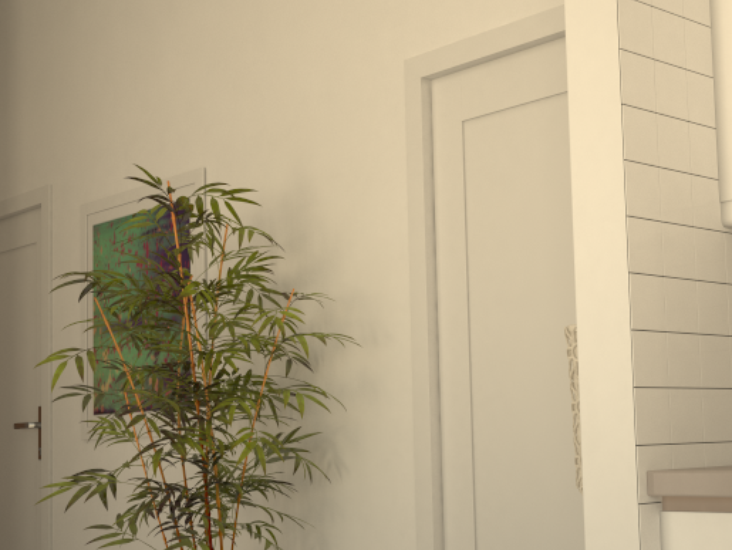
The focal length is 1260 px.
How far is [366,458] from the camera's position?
350 cm

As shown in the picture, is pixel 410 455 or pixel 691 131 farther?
pixel 410 455

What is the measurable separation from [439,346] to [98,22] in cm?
222

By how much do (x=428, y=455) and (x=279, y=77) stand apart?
52.3 inches

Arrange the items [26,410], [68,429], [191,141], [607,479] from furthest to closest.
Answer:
[26,410] → [68,429] → [191,141] → [607,479]

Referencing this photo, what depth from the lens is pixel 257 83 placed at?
402 cm

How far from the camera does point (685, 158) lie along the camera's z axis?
7.31 ft

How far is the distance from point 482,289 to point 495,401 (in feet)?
0.96

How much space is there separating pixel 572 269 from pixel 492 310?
11.1 inches

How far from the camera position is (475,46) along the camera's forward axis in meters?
3.27

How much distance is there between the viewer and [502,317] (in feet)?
10.5

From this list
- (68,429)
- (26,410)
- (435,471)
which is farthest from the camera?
(26,410)

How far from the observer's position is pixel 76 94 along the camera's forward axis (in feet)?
16.2

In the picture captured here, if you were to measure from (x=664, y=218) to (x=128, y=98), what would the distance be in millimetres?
2871

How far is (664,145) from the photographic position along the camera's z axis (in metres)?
2.19

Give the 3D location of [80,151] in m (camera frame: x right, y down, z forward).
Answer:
(-1.08, -0.47, 4.89)

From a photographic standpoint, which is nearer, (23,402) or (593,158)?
(593,158)

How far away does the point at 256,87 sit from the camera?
4029 millimetres

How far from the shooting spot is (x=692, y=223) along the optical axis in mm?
2222

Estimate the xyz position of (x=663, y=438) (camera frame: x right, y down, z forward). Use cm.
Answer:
(50, 28, 209)

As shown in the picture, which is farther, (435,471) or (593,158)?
(435,471)

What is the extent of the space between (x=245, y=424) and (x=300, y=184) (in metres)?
0.77

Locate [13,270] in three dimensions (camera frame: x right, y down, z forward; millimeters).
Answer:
(-1451, -15, 5341)
